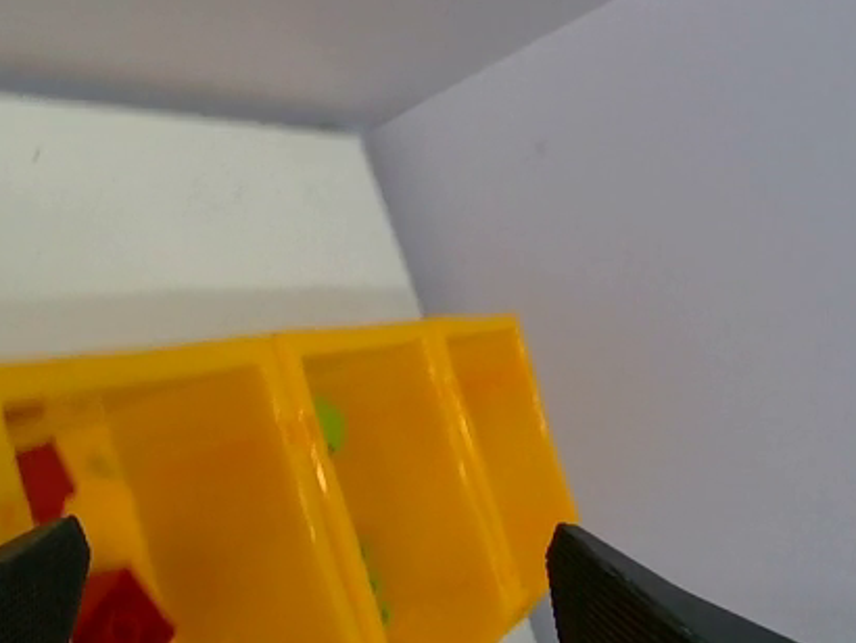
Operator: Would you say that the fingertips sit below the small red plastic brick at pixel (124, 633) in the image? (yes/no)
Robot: No.
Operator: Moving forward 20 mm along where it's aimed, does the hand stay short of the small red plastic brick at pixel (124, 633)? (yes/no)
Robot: Yes.
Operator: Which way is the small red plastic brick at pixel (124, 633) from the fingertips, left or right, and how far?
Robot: Left by 6.5 cm.
